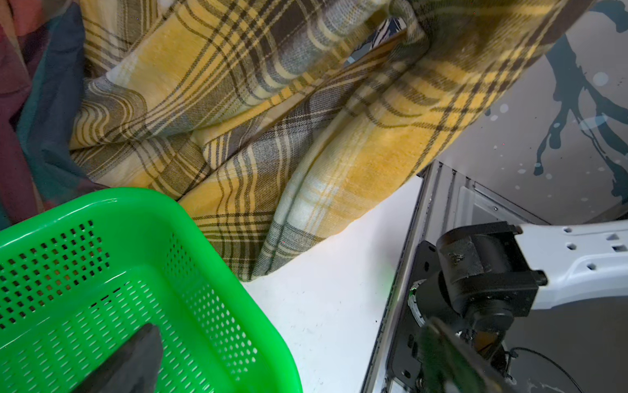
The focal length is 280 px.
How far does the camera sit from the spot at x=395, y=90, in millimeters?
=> ~199 millimeters
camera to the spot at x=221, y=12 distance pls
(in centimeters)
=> ~18.3 centimeters
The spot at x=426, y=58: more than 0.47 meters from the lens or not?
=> No
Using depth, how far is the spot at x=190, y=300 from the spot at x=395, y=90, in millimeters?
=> ~266 millimeters
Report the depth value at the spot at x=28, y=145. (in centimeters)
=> ~20.7 centimeters
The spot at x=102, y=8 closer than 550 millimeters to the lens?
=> Yes
